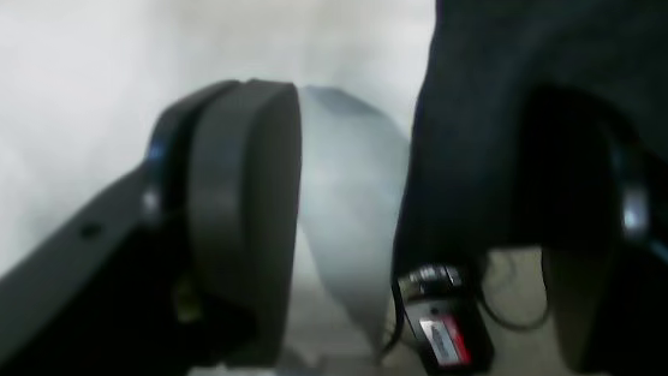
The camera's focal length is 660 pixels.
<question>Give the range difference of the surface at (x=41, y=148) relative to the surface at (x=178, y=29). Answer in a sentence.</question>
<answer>It's 0.02 m farther away.</answer>
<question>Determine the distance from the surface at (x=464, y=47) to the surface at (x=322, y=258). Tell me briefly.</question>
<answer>approx 0.05 m</answer>
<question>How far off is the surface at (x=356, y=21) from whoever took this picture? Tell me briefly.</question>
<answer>About 0.12 m from the camera.</answer>
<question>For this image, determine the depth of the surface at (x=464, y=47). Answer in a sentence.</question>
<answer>It's roughly 0.11 m from the lens.</answer>
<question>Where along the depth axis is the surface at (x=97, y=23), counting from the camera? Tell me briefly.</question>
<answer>Depth: 0.14 m.</answer>
